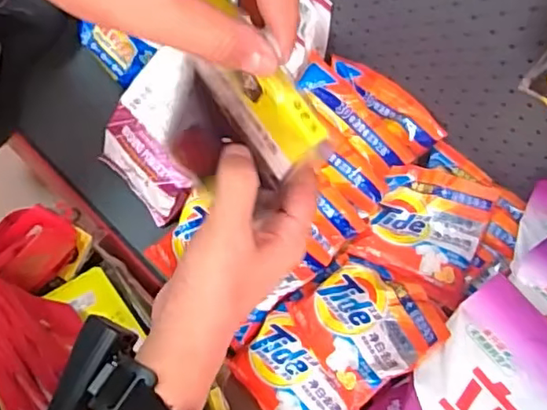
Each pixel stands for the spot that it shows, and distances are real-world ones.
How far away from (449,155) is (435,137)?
0.032 m

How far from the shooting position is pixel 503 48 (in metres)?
0.618

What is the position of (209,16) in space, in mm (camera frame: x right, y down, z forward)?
(-26, -78, 255)

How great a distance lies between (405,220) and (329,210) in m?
0.108

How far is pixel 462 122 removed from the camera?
74.2cm

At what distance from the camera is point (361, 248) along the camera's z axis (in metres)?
0.742

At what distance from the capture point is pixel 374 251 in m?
0.737

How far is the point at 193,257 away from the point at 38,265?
0.476m

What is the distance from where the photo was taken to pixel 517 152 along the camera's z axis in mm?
702

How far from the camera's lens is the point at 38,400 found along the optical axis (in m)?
0.601

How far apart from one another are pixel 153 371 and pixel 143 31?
18.7 centimetres

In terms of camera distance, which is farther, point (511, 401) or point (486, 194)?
point (486, 194)

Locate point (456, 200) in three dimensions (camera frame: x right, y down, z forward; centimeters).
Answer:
(24.0, -0.5, 76.9)

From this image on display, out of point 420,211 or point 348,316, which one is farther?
point 420,211

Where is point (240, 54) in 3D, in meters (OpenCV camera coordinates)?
(-0.014, -0.065, 0.264)

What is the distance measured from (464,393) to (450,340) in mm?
59

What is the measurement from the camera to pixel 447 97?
74.0 cm

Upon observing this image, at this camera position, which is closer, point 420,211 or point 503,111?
point 503,111

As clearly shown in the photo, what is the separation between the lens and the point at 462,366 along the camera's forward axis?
2.089ft

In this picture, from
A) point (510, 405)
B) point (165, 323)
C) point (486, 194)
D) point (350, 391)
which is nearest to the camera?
point (165, 323)

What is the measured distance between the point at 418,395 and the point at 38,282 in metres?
0.485

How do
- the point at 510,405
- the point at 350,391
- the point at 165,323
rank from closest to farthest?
the point at 165,323
the point at 510,405
the point at 350,391

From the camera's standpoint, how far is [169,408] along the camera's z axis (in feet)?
1.073
